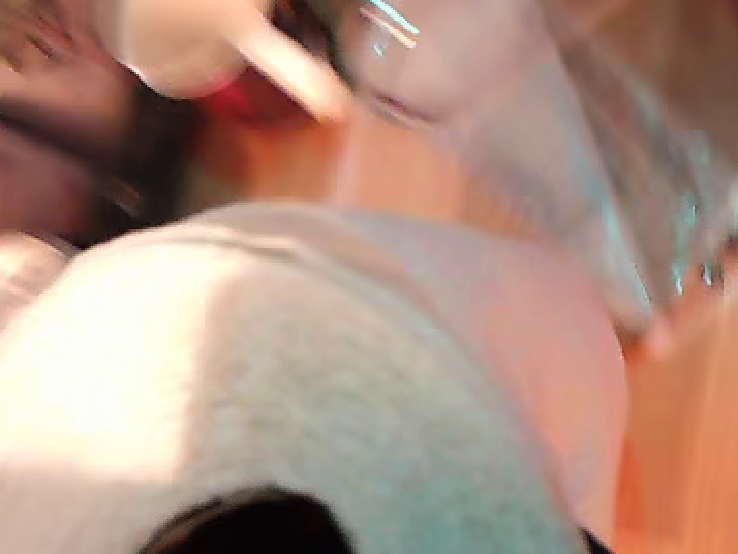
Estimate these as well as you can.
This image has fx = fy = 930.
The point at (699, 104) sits 15.6 in from the camera.
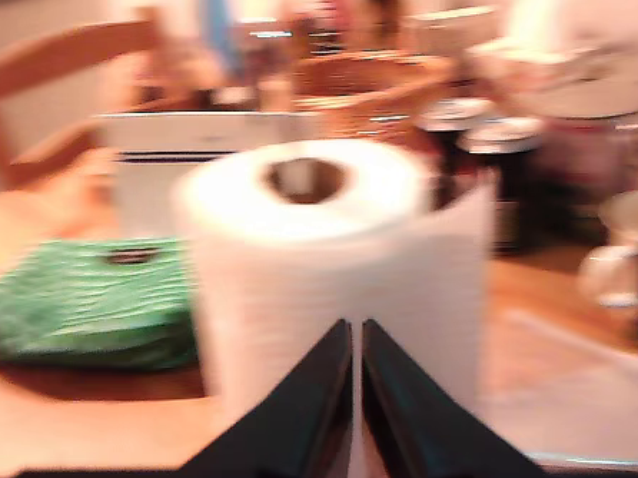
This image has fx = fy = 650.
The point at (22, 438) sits 18.6 in from the camera.
